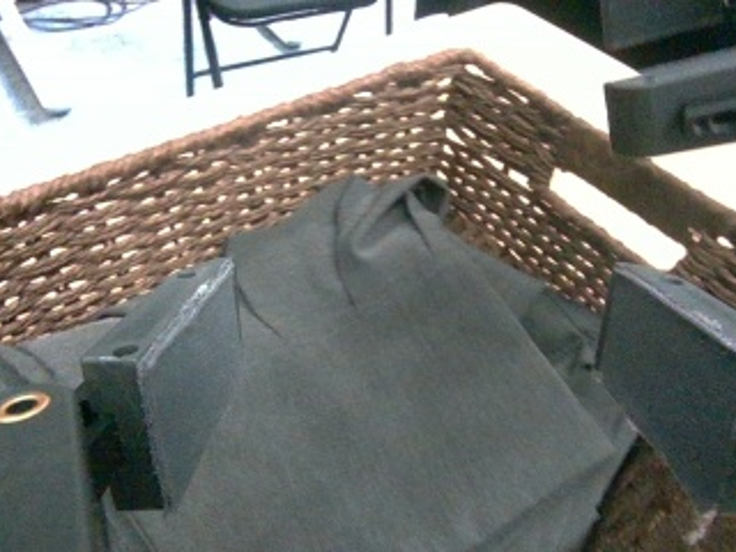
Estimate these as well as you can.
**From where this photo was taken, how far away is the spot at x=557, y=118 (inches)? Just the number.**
10.4

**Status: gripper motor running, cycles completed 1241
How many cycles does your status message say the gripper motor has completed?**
The gripper motor has completed 1241 cycles.

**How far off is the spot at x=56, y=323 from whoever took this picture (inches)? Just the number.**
9.7

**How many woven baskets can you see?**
One

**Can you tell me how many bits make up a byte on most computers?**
Eight bits

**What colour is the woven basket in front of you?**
Brown

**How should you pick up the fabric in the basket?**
Pinch a raised fold and lift gently

